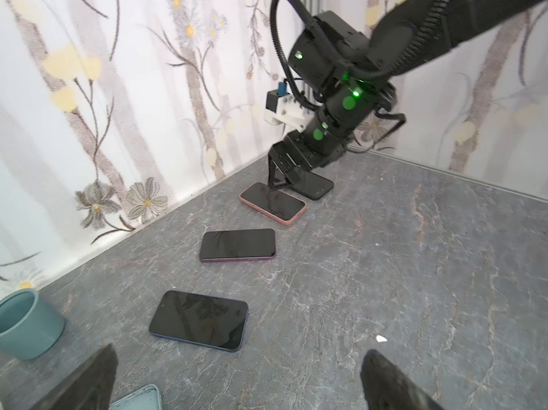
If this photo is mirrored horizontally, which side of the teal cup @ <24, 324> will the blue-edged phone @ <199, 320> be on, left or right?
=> left
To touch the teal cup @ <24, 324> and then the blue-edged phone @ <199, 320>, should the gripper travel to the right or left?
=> right
